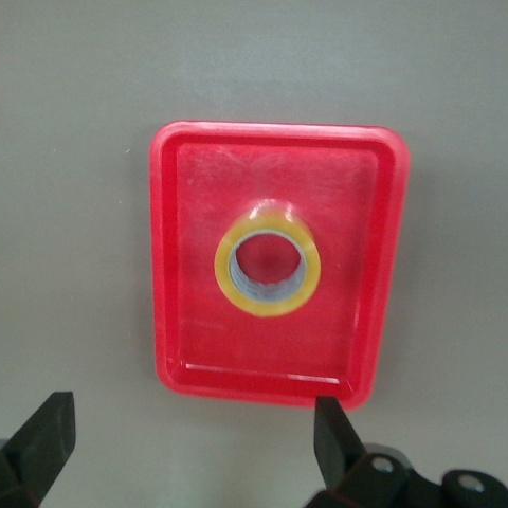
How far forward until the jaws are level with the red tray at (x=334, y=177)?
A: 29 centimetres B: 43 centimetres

A

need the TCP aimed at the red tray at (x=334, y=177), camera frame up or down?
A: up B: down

A

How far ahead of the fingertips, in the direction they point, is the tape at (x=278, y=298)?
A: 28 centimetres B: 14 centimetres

A

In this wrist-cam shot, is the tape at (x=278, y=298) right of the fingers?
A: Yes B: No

A

